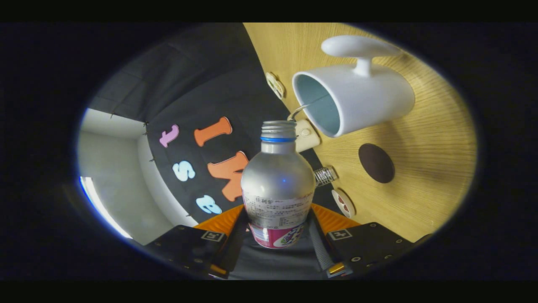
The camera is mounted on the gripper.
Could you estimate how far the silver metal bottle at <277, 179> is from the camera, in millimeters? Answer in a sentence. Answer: From the lens, the silver metal bottle at <277, 179> is about 96mm away.
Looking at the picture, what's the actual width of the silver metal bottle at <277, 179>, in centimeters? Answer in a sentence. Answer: The real-world width of the silver metal bottle at <277, 179> is close to 6.0cm.
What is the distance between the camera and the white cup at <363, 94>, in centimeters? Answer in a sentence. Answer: The estimated depth of the white cup at <363, 94> from the camera is 8.6cm.
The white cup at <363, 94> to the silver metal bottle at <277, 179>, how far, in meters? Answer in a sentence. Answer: The direct distance between the white cup at <363, 94> and the silver metal bottle at <277, 179> works out to 0.108m.
